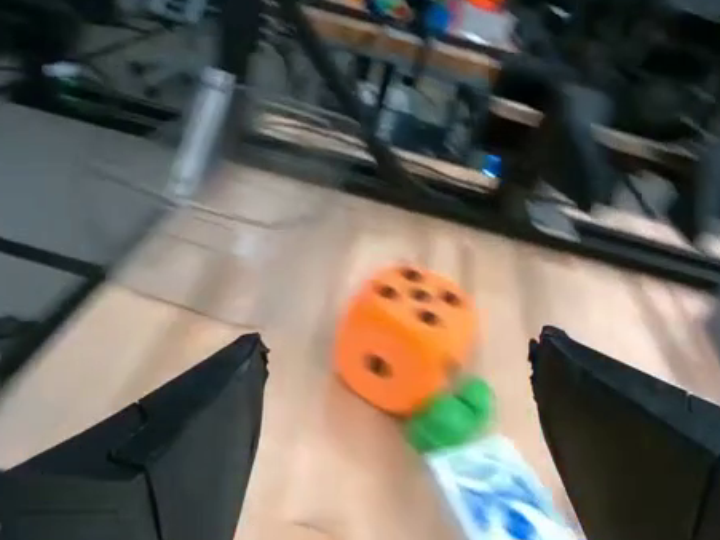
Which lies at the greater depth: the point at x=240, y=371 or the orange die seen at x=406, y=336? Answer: orange die seen at x=406, y=336
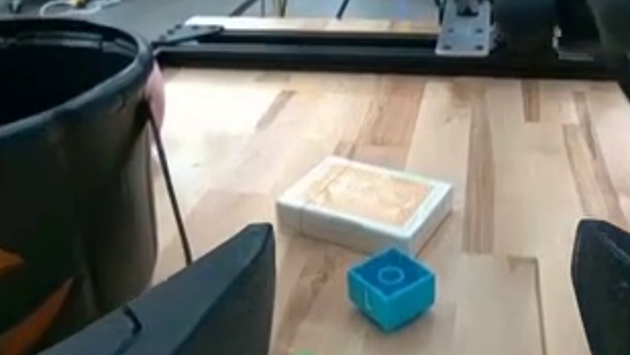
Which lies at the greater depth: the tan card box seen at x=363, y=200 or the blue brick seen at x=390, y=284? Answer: tan card box
